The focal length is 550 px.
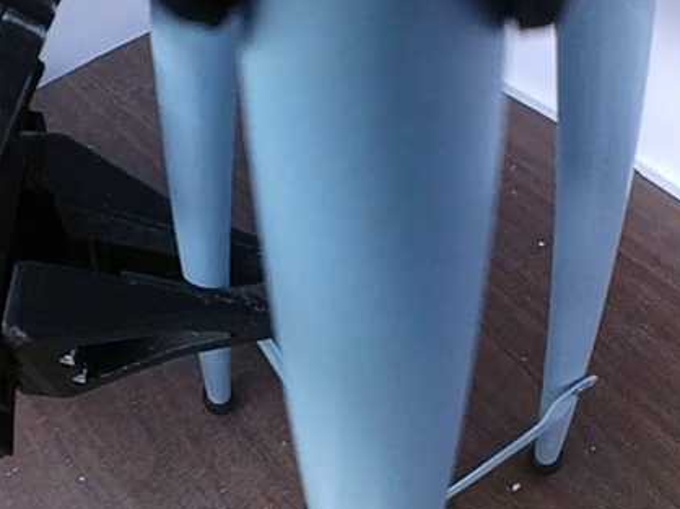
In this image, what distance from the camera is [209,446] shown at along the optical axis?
0.978ft

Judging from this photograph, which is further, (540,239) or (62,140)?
(540,239)

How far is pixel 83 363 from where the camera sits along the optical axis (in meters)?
0.148

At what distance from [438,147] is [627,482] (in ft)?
1.047

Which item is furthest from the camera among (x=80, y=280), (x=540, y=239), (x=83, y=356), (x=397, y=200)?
(x=540, y=239)

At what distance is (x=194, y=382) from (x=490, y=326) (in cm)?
18.8

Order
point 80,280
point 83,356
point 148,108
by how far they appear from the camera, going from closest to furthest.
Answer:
point 80,280
point 83,356
point 148,108

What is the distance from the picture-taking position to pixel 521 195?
412 mm

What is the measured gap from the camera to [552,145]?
0.450m

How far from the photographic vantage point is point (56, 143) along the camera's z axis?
5.19 inches

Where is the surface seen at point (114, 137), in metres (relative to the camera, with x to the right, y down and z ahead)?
(-0.206, -0.105, 0.468)

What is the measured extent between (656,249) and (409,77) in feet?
1.376

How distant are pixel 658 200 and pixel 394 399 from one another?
0.451 meters

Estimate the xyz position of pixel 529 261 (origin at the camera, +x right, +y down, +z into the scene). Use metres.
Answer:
(0.133, 0.005, 0.373)

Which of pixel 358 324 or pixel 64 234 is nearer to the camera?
pixel 358 324

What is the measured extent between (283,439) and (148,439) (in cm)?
8.0

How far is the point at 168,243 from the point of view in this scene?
144 millimetres

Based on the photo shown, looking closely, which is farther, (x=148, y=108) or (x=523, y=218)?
(x=148, y=108)

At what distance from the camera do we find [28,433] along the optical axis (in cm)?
29.9

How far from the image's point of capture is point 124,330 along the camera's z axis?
0.127m

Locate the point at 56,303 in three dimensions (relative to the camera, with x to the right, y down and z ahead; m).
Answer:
(-0.066, 0.012, 0.116)

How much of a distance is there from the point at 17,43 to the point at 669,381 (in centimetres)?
37.3

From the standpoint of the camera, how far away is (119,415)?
30.9 cm
